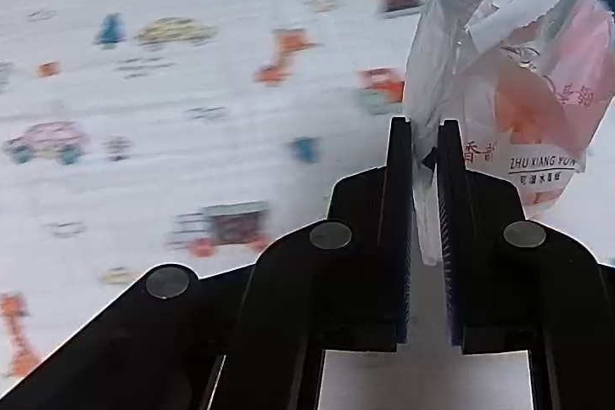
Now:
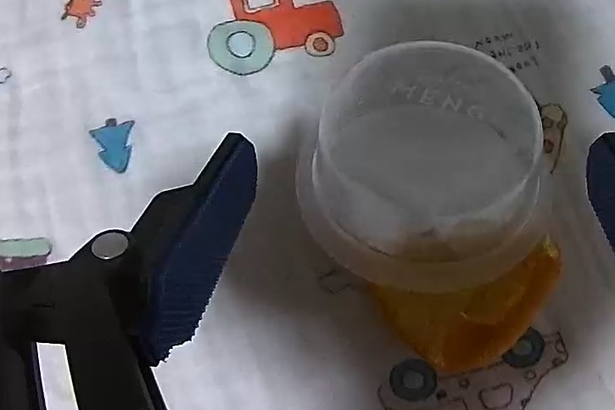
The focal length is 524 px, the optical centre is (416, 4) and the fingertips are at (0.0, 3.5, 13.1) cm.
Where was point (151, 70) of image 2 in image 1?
[326, 111]
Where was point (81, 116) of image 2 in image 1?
[286, 136]
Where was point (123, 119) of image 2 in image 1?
[314, 136]
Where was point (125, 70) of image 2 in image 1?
[310, 111]
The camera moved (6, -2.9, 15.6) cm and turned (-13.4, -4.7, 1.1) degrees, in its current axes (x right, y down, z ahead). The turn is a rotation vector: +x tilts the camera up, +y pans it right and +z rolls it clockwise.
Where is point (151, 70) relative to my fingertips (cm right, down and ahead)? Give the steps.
Same point in image 1: (326, 111)
Lens distortion: too large to triangulate
Depth: about 15.5 cm
Right of the camera: about -8.7 cm
Down from the camera: about 2.1 cm
From the fingertips = (right, down, depth) - fingertips = (-8.7, 2.1, 15.5) - (0.0, 3.5, 13.1) = (-8.7, -1.4, 2.4) cm
Would the fingertips close on that exact spot? no
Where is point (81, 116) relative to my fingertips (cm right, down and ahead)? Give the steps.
Same point in image 1: (286, 136)
Lens distortion: too large to triangulate
Depth: about 14.2 cm
Right of the camera: about -10.9 cm
Down from the camera: about 3.6 cm
From the fingertips = (right, down, depth) - fingertips = (-10.9, 3.6, 14.2) - (0.0, 3.5, 13.1) = (-10.9, 0.1, 1.1) cm
Would the fingertips close on that exact spot? no
